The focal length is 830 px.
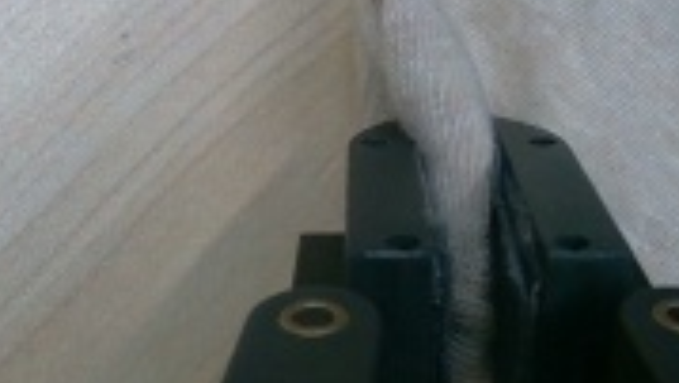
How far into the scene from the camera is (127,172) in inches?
4.28

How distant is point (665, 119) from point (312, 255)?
0.169 feet

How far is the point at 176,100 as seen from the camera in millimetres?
111

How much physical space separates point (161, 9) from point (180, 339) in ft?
0.145

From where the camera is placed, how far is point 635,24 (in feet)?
0.353

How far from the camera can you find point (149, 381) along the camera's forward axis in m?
0.104

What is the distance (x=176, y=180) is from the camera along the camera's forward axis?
109 mm

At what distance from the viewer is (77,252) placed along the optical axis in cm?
10.6

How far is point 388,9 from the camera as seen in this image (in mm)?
98

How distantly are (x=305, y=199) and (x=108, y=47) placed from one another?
33 mm

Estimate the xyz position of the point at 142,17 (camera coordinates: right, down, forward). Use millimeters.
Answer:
(-26, -23, 113)

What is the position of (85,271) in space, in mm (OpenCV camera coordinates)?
(-32, 10, 106)

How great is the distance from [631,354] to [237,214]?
0.058m

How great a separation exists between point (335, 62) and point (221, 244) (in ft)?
0.097

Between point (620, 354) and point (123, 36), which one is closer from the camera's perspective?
point (620, 354)

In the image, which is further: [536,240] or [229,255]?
[229,255]

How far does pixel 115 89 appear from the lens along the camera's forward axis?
111mm

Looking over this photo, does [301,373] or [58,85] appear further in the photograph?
[58,85]

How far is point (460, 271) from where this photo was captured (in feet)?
0.296

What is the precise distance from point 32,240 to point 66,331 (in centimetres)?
1.2

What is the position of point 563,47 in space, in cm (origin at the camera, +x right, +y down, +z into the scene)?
(2.9, -1.9, 10.5)
